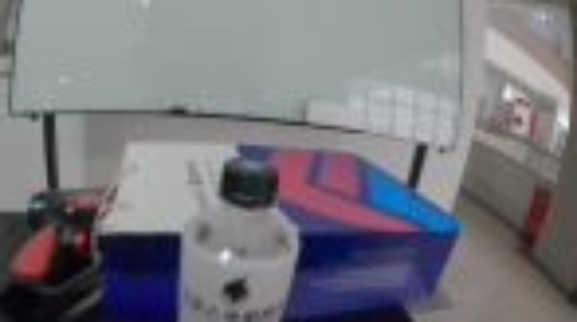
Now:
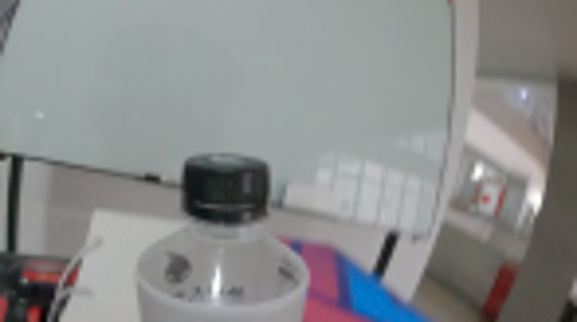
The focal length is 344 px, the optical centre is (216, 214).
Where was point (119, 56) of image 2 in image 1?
[131, 7]
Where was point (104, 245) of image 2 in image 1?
[138, 169]
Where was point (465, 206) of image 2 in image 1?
[498, 127]
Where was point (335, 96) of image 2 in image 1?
[345, 17]
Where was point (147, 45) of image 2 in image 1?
out of view
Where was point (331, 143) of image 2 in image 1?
[347, 61]
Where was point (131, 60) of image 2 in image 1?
[143, 8]
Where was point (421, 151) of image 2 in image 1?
[438, 65]
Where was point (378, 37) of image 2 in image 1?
out of view
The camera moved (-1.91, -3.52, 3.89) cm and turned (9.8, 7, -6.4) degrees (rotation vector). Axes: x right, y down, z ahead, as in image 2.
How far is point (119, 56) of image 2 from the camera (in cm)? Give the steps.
Match in image 1: (131, 7)
Lens distortion: too large to triangulate
Estimated depth ≈ 64.5 cm
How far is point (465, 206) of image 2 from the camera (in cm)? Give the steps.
Match in image 1: (498, 127)
Lens distortion: too large to triangulate
Estimated depth ≈ 366.5 cm
